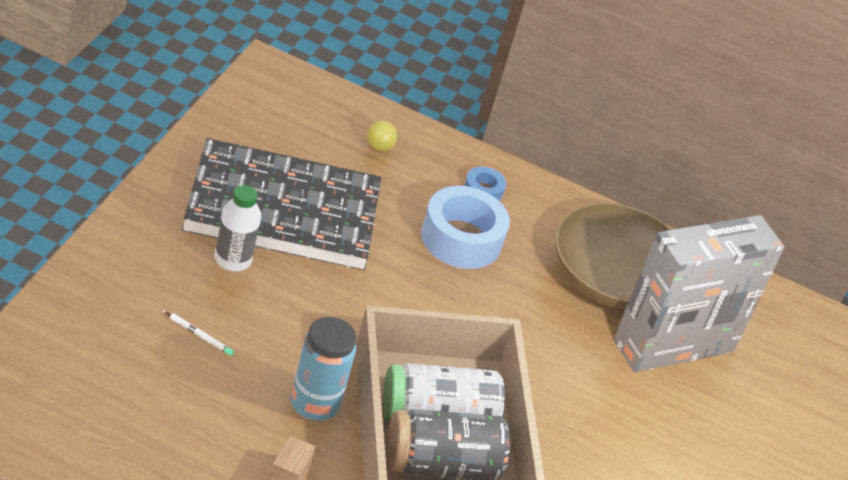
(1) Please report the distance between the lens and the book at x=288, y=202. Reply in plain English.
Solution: Around 2.50 metres.
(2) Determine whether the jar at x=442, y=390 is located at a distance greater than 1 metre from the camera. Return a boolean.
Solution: True
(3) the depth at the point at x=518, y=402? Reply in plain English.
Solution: About 2.28 metres.
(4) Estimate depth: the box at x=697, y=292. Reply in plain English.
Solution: It's 2.36 metres away.
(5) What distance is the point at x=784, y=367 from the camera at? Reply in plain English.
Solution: Looks like 2.50 metres.
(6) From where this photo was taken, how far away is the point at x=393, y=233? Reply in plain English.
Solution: Its depth is about 2.53 metres.
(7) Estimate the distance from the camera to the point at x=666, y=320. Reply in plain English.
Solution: Close to 2.37 metres.
